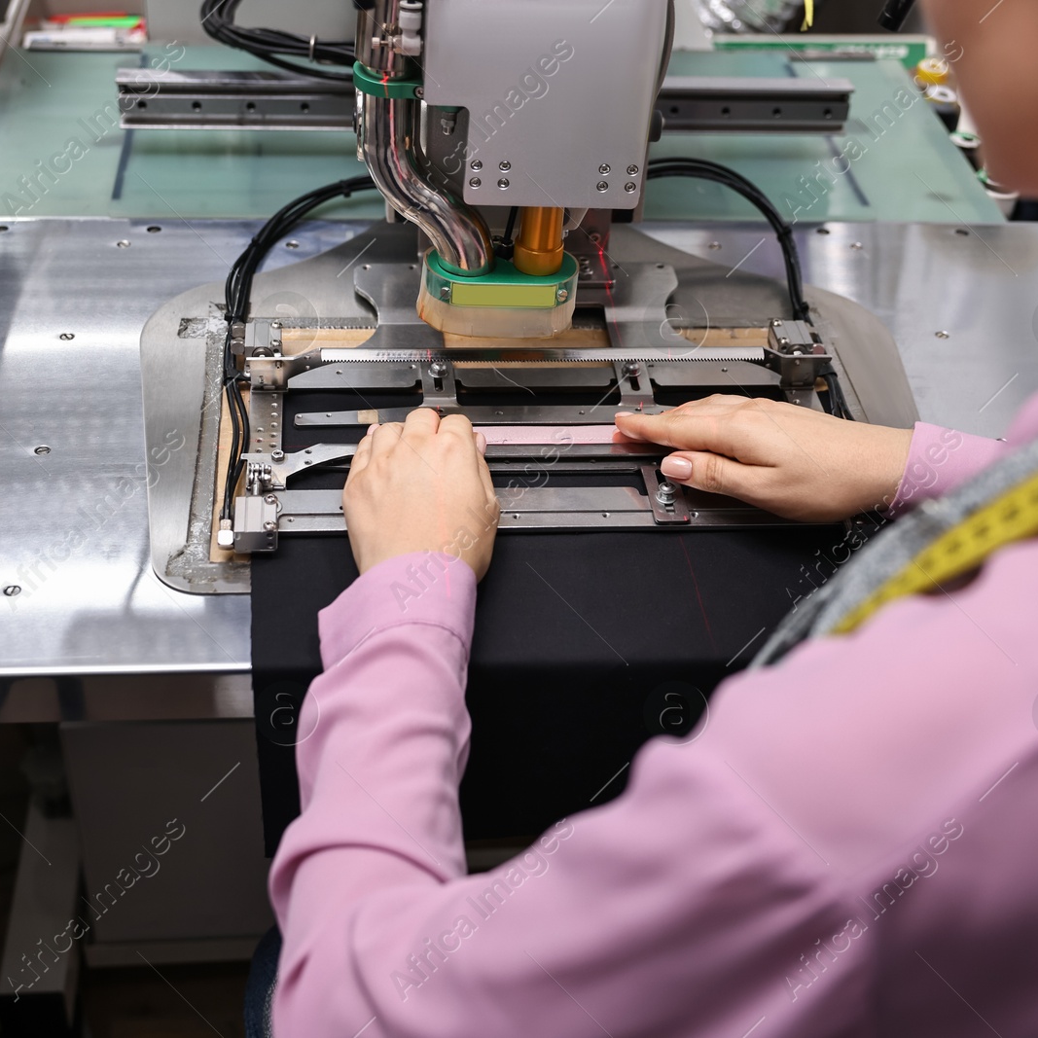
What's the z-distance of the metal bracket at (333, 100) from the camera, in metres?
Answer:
Its depth is about 1.26 m.
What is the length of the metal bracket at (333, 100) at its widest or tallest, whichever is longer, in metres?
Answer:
0.53 m or so.
